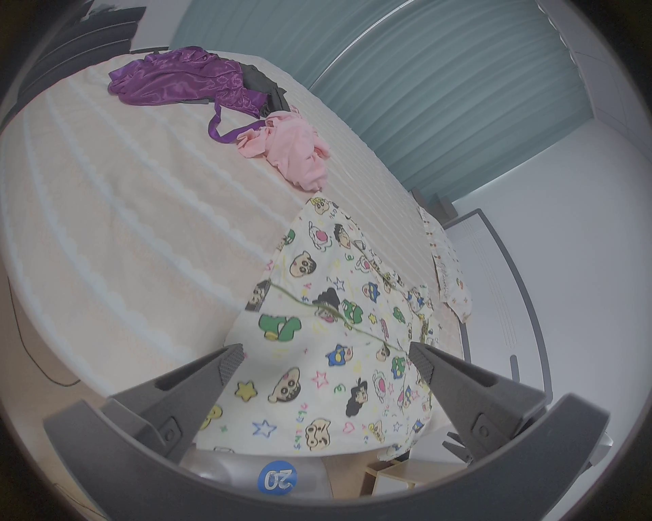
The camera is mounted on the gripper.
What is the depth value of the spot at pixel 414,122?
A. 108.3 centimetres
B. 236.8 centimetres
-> A. 108.3 centimetres
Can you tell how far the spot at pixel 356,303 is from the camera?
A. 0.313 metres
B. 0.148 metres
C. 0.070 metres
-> A. 0.313 metres
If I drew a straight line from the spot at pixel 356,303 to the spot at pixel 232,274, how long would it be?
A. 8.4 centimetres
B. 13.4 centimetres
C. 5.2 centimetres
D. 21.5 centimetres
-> D. 21.5 centimetres
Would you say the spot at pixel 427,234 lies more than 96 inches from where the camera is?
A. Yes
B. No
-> B. No
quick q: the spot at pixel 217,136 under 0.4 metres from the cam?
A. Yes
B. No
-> A. Yes
